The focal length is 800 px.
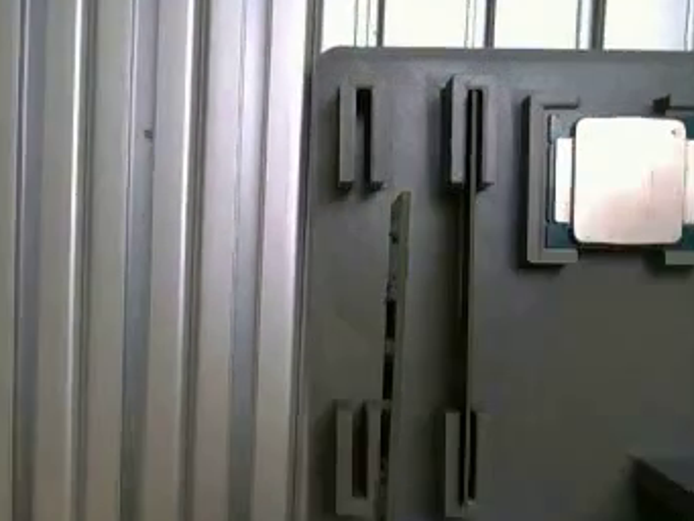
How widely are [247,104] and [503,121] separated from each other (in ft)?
0.298

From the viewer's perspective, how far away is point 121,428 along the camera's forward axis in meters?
0.285

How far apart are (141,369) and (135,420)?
0.019m

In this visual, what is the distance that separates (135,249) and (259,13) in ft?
0.315

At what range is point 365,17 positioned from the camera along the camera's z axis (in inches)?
11.62

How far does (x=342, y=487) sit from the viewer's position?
0.269 metres

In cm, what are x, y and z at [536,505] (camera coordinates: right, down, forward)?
(6.8, 8.8, 28.4)

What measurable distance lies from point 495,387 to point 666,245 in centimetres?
7.5

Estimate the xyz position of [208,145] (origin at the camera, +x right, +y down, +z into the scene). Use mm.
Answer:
(-50, -41, 290)

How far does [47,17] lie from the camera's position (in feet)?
0.946

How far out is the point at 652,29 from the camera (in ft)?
0.974

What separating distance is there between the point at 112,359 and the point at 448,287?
4.85 inches

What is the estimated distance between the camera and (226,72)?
0.291 metres

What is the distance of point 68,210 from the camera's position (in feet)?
0.941

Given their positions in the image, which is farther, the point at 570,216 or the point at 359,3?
the point at 359,3

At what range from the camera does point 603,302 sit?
286 mm

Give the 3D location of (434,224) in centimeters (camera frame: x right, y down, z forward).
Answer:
(3.0, -1.2, 28.4)

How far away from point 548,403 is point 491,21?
138 millimetres

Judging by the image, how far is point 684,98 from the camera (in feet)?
0.915
